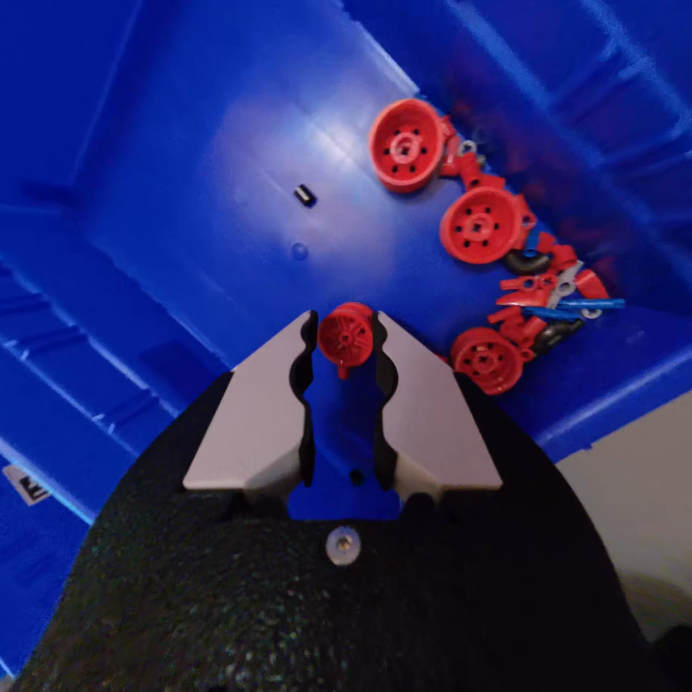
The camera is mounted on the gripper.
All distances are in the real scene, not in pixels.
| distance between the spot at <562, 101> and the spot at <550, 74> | 8 millimetres |
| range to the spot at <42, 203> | 172 millimetres |
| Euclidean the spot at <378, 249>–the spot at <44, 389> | 163 millimetres |
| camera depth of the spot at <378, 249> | 155 millimetres |
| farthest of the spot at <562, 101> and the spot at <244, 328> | the spot at <244, 328> |
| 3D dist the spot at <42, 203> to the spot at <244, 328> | 138 millimetres |
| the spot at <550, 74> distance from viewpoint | 78 millimetres |
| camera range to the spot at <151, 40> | 146 millimetres |
